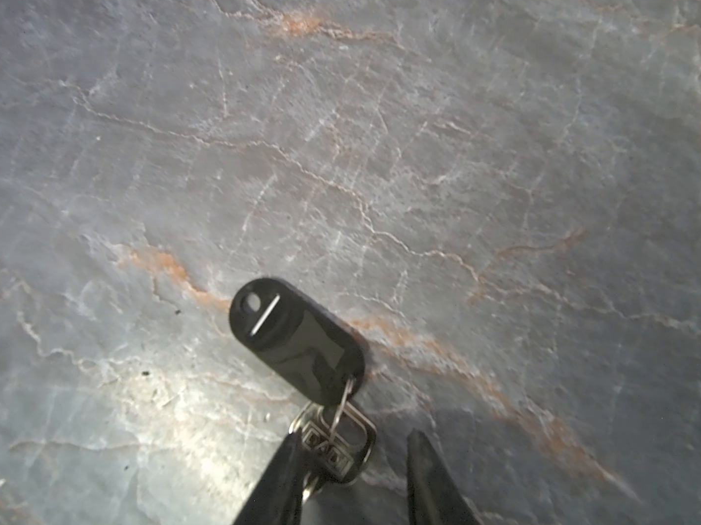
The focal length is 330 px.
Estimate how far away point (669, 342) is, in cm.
10.4
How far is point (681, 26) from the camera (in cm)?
12.3
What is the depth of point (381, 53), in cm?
12.6
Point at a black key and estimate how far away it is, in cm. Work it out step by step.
Pixel: (281, 325)
Endpoints: (273, 369), (322, 309)
Size in the image = sqrt((322 - 273)^2 + (369 - 309)^2) = 77 px
Real size ≈ 2.3 cm
Depth = focal length * real size / size in the image = 330 * 2.3 / 77 = 9.9 cm
